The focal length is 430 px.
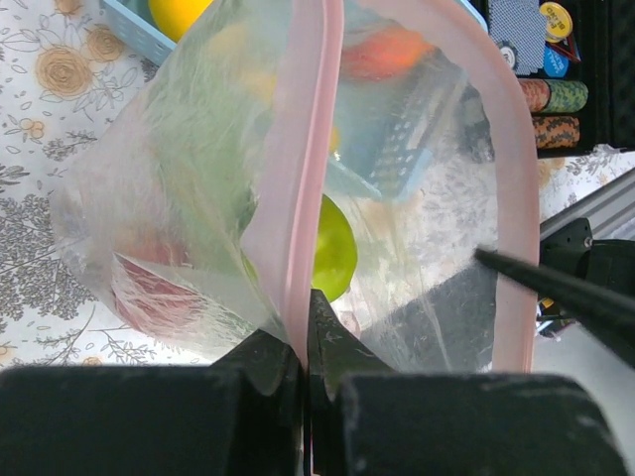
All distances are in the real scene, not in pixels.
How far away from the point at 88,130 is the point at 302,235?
325 mm

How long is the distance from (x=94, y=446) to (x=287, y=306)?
71 millimetres

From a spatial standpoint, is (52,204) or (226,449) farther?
(52,204)

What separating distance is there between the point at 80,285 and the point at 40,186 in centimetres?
8.6

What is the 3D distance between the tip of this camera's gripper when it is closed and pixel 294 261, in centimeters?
5.1

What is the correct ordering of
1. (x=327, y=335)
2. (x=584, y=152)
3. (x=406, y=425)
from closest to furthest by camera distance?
(x=406, y=425) < (x=327, y=335) < (x=584, y=152)

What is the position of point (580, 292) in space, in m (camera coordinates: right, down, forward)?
(0.072, 0.015, 0.117)

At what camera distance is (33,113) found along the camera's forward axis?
33.4 cm

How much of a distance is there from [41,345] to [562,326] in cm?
64.0

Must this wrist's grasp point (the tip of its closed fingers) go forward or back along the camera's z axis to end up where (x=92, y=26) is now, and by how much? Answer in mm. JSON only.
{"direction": "forward", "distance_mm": 199}

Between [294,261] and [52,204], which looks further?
[52,204]

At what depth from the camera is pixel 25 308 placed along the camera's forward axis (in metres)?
0.340

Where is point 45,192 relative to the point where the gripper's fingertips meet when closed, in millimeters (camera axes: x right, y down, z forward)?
(-217, -57, 192)

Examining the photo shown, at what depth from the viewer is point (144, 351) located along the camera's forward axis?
38.0 cm

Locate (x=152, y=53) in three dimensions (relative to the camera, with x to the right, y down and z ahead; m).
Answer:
(-0.132, -0.147, 0.337)

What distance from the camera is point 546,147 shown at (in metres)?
0.532

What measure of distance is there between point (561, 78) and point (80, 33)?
0.564m

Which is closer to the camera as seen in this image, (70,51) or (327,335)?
(327,335)

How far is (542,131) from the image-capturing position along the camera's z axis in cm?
51.5

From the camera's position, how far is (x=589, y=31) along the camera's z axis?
0.560m

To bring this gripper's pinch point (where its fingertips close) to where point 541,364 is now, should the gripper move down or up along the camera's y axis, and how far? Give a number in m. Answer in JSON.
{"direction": "down", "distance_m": 0.161}

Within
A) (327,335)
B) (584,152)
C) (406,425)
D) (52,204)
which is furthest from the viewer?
(584,152)

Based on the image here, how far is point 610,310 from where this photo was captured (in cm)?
11.0

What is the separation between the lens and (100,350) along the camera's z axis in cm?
36.5

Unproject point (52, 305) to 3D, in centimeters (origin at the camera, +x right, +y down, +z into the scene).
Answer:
(-22.0, 5.6, 34.7)

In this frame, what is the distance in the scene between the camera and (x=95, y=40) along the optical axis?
34.9 centimetres

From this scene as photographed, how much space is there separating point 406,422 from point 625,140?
0.687 metres
